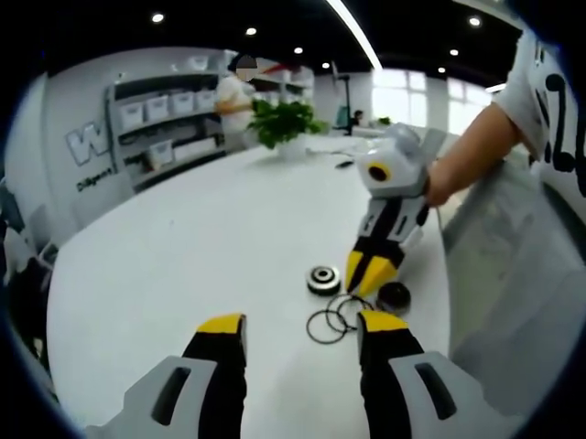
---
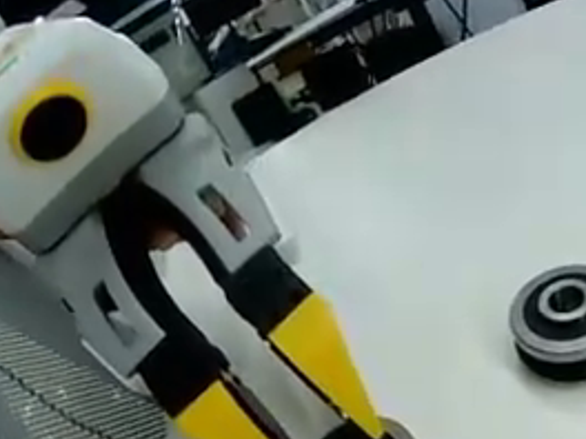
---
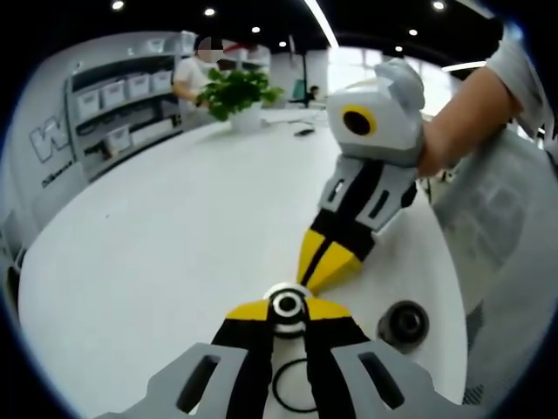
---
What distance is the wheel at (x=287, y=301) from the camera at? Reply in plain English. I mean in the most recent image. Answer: Seen from the camera, the wheel at (x=287, y=301) lies at a depth of 12.7 centimeters.
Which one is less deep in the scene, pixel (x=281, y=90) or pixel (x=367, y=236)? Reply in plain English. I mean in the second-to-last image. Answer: Looking at pixel (x=281, y=90) and pixel (x=367, y=236), what sits nearer the lens is pixel (x=367, y=236).
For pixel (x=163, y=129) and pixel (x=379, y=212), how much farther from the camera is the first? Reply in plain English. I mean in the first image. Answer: With pixel (x=379, y=212) set to zero depth, pixel (x=163, y=129) sits at 166.2 centimeters.
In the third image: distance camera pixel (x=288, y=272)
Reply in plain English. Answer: Pixel (x=288, y=272) appears at a camera distance of 16.5 centimeters.
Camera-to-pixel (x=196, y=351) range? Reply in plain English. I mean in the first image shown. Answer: Pixel (x=196, y=351) has a depth from the camera of 6.2 centimeters.
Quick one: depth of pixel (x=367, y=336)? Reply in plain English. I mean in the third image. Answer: The camera is separated from pixel (x=367, y=336) by 10.9 centimeters.
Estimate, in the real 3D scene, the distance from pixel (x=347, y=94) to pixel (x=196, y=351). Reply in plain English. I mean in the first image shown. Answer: Measured point to point, pixel (x=347, y=94) and pixel (x=196, y=351) are 231.6 centimeters apart.
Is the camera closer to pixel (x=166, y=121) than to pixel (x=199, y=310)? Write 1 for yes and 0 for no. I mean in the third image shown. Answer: 0
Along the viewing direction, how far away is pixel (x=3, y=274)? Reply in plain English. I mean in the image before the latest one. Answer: In camera coordinates, pixel (x=3, y=274) has a depth of 27.1 centimeters.
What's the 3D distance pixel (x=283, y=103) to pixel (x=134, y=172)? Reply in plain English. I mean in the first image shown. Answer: Straight-line distance, pixel (x=283, y=103) to pixel (x=134, y=172): 226.6 centimeters.
